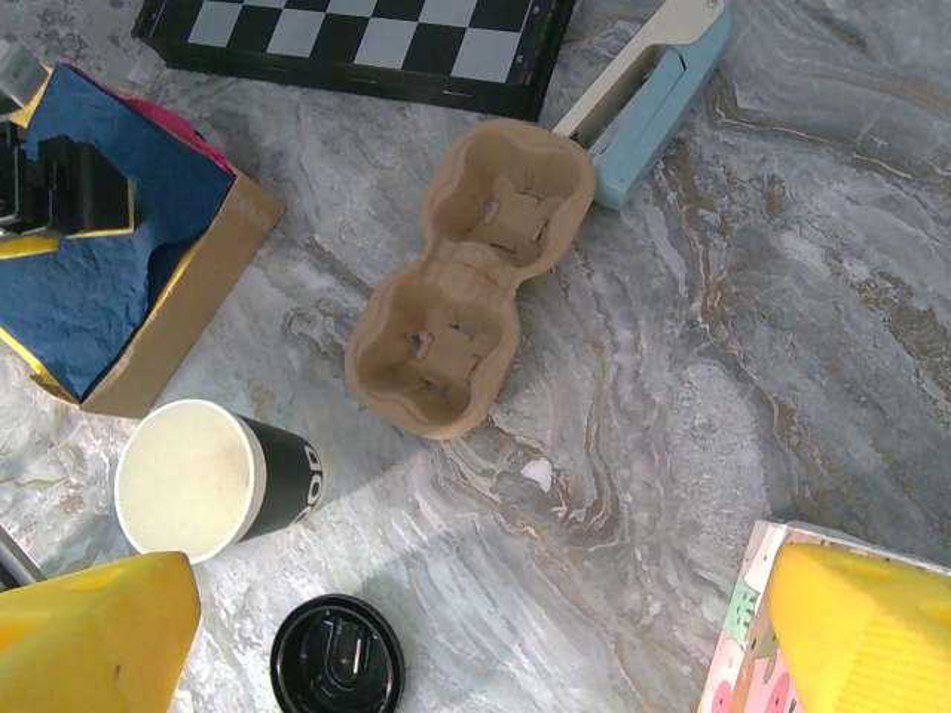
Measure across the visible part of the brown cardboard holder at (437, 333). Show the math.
Physical size ≈ 21.2 cm
Opposite edges: (395, 423), (542, 130)
Size in the image = sqrt((542 - 395)^2 + (423 - 130)^2) = 328 px
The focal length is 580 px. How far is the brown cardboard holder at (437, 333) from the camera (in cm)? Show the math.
Depth = focal length * physical size / size in the image = 580 * 21.2 / 328 = 37.5 cm
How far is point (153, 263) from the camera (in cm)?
41.9
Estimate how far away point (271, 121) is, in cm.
48.8
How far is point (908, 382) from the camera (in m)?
0.338
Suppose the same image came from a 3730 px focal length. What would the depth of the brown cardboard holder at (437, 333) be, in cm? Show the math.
Depth = focal length * physical size / size in the image = 3730 * 21.2 / 328 = 241.1 cm
